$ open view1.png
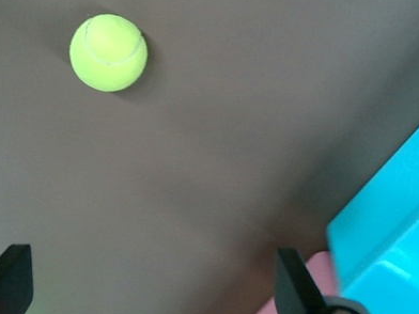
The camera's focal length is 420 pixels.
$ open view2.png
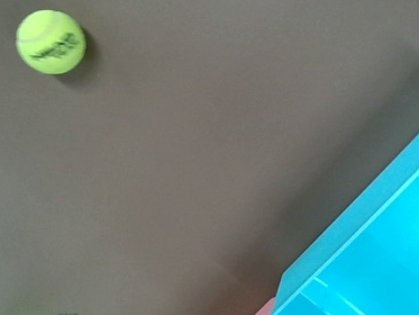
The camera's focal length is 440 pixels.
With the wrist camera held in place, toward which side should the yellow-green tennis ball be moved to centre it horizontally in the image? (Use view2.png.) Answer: right
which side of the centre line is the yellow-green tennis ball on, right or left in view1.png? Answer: left
